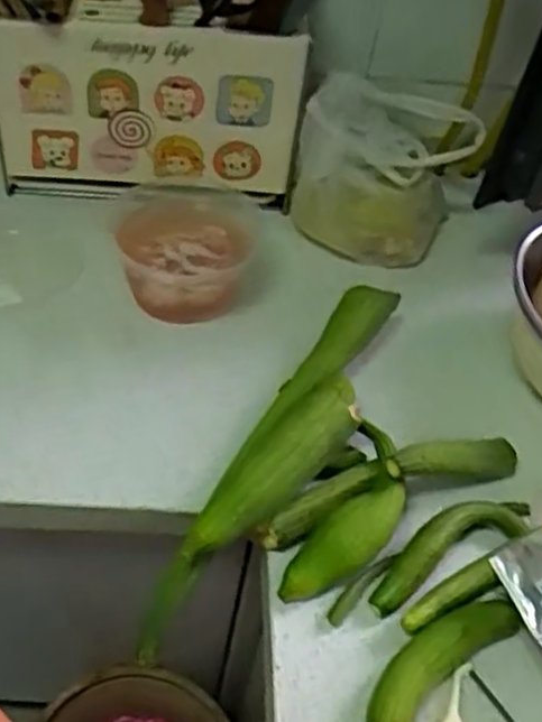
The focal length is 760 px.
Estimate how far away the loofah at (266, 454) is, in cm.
64.0
